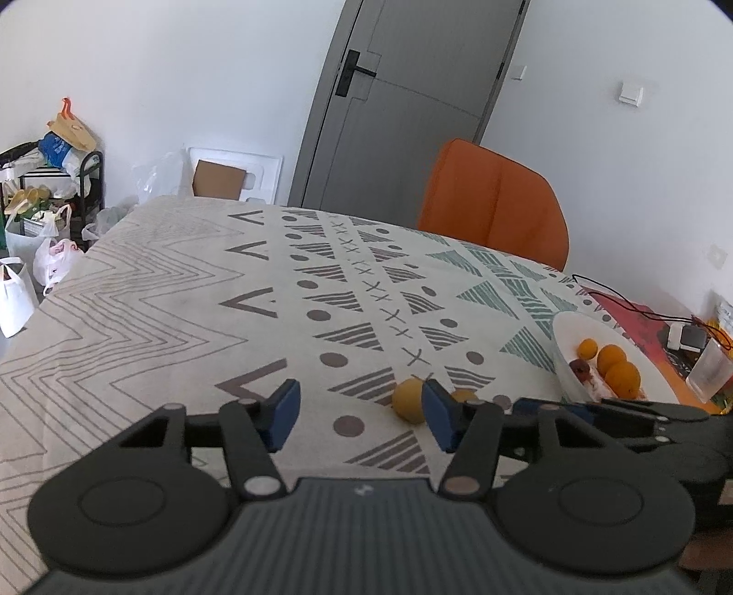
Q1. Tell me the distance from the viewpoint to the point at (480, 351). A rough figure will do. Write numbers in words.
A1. Two hundred eighty-five millimetres

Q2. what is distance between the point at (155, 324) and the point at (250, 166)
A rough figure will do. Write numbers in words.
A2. One thousand four hundred fifty millimetres

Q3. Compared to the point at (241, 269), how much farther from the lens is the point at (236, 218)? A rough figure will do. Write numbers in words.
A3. Eighty-four millimetres

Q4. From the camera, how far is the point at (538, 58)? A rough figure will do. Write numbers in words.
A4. One thousand one hundred forty millimetres

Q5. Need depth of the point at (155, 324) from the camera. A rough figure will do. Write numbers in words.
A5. One hundred ninety-seven millimetres

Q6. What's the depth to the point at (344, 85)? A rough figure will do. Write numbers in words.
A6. One thousand three hundred fourteen millimetres

